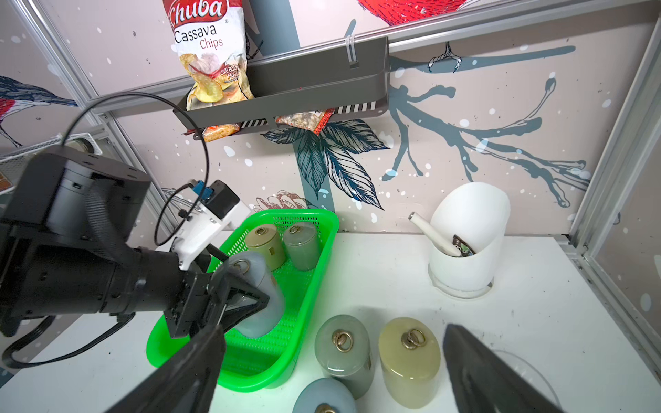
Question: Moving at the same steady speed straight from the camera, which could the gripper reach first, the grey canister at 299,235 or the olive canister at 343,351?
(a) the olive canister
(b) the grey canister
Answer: (a)

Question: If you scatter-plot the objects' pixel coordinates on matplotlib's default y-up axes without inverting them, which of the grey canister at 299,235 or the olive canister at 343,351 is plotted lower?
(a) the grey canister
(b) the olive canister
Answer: (a)

